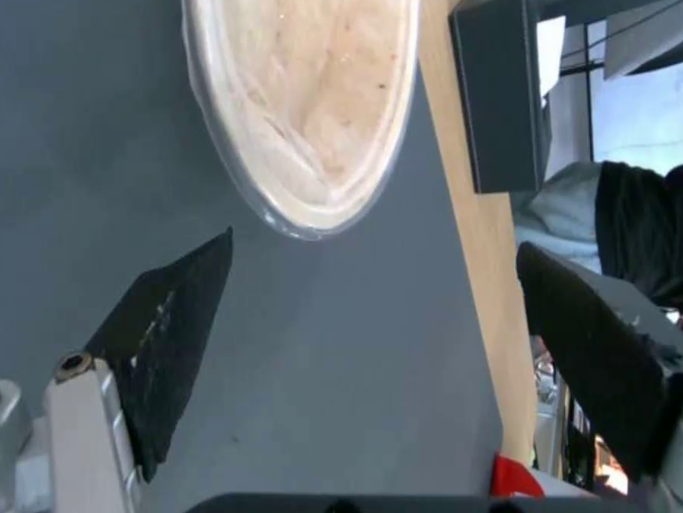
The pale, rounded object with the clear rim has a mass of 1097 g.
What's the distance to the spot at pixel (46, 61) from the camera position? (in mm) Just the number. 141
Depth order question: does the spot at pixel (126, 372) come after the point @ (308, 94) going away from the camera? no
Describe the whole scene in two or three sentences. A robot gripper with dark fingers is over a grey surface, where a pale, rounded object with a clear rim is partly in view at the top. A light wood edge runs along the right side of the surface, with a black box-like object near it. Part of a person in dark and pale clothing can be seen in the background.
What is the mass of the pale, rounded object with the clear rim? Its mass is 1097 g.
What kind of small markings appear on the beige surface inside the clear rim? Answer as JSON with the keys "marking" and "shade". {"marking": "specks", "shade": "dark"}
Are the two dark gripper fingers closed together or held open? The gripper fingers are held open, with a gap between them.
